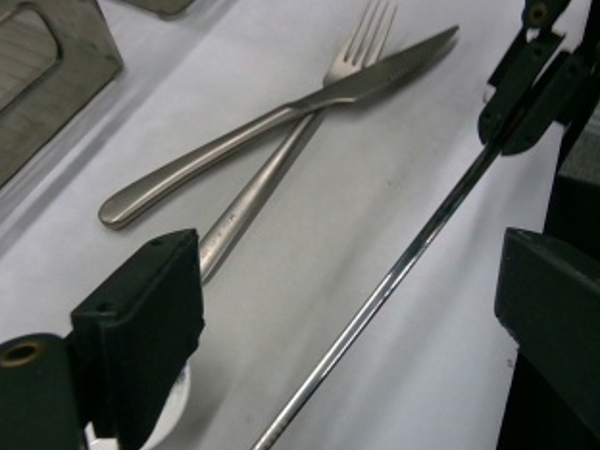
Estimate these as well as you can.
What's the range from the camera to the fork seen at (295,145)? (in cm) I'd estimate 21.7 cm.
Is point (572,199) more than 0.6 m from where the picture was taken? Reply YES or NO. NO
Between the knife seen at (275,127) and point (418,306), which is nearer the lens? Going with point (418,306).
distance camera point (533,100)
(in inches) Approximately 5.8 in.
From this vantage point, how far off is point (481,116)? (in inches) 6.2 in or so.
